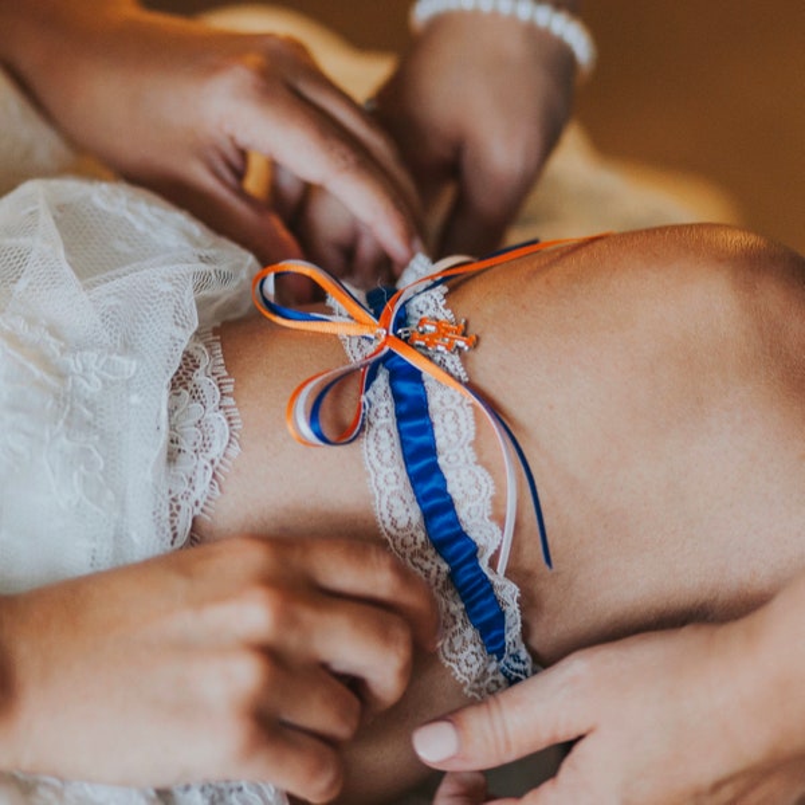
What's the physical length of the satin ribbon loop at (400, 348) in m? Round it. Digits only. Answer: 0.16
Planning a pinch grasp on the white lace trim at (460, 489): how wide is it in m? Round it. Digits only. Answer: 0.04
